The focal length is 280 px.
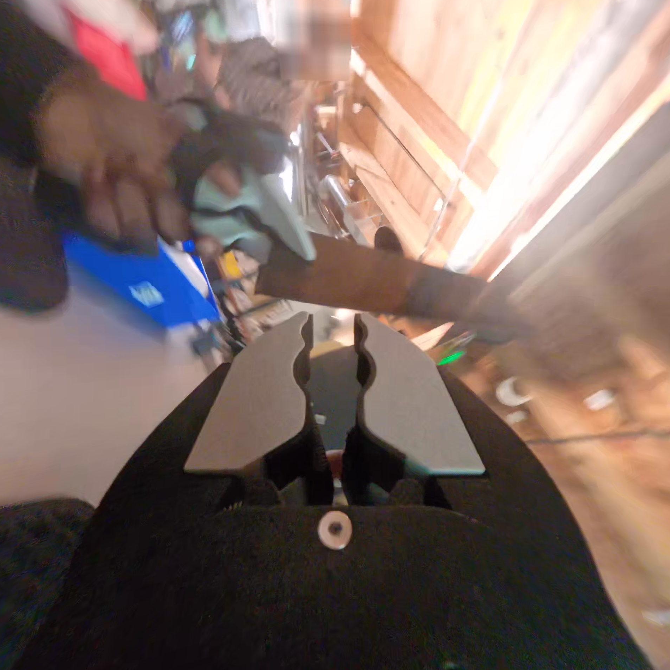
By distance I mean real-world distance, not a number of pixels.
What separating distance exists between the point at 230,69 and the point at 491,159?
94.78 inches

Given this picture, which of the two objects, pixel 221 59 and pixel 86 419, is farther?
pixel 221 59

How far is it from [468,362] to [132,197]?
16.083ft

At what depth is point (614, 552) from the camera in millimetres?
3370

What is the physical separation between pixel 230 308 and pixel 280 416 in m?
2.49

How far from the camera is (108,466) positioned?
0.917ft

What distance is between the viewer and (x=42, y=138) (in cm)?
14.9

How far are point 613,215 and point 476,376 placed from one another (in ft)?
9.44

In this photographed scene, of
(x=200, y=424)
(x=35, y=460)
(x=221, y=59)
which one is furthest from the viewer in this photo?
(x=221, y=59)

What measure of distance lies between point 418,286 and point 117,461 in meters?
0.34

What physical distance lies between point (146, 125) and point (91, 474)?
287 mm

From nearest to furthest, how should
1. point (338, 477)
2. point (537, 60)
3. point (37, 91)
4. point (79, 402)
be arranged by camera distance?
point (37, 91), point (79, 402), point (338, 477), point (537, 60)

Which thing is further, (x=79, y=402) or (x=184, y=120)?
(x=79, y=402)

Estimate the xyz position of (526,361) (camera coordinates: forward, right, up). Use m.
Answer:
(3.227, 2.176, -0.301)

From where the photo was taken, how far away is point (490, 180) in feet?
8.60

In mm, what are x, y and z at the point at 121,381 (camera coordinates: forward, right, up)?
(358, -268, -58)

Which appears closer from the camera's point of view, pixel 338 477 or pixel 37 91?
pixel 37 91

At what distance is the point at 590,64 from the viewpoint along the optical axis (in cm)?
125.8

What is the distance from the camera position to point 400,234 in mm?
4048

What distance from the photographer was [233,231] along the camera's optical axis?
0.622ft

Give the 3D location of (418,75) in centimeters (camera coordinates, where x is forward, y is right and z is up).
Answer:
(316.4, 93.1, 290.0)

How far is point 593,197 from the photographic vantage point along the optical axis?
1.49 metres

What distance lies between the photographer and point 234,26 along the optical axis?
4356 mm
